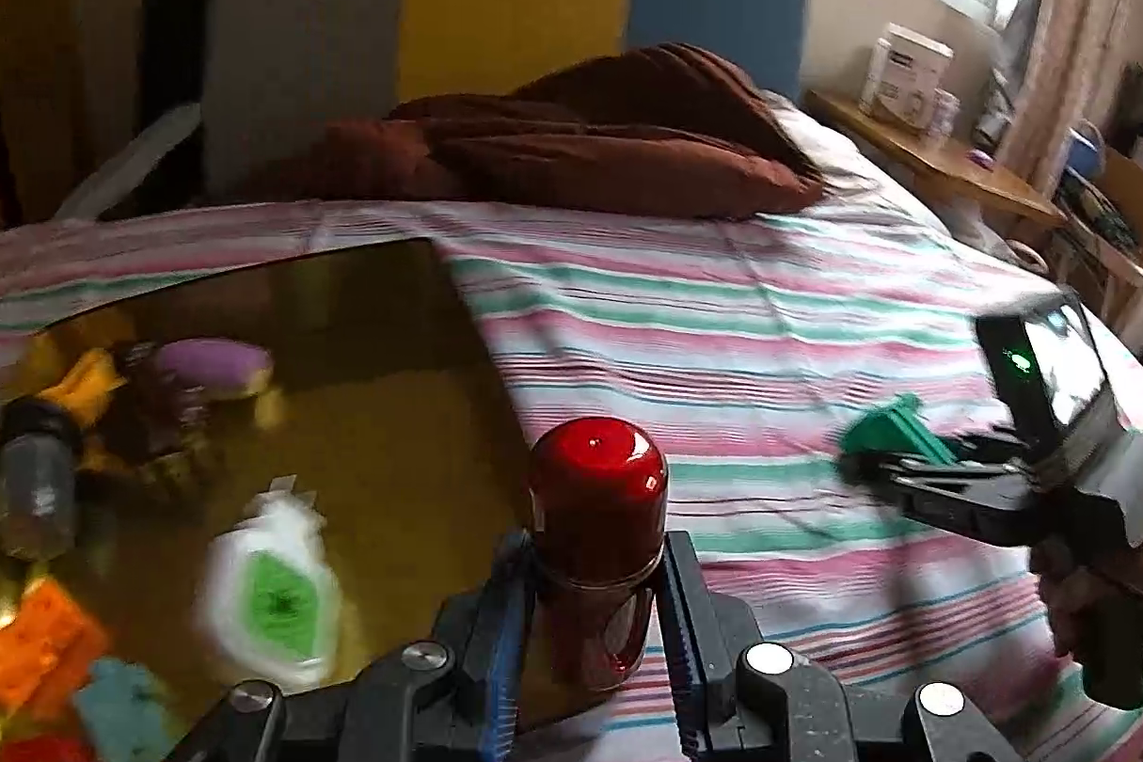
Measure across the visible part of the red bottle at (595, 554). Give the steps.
Actual size ≈ 2.3 cm
Opposite edges: (536, 554), (659, 554)
Size in the image = 659 − 536 = 123 px
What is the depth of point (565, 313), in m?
0.37
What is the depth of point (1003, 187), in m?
0.98
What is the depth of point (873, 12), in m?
1.15
